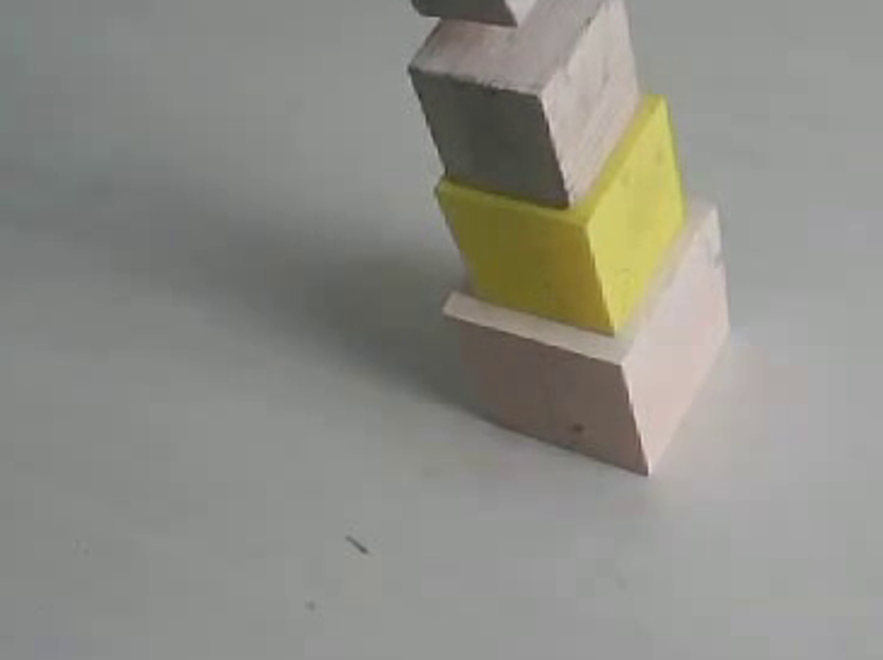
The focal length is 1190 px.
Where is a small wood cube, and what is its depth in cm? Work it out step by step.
Pixel: (528, 107)
Opposite edges: (436, 140), (634, 66)
Size in pixels = sqrt((634 - 436)^2 + (140 - 66)^2) = 211 px
True size ≈ 6.7 cm
Depth = focal length * true size / size in pixels = 1190 * 6.7 / 211 = 37.8 cm
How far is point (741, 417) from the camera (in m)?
0.496
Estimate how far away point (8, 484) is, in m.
0.573
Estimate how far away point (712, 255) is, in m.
0.468
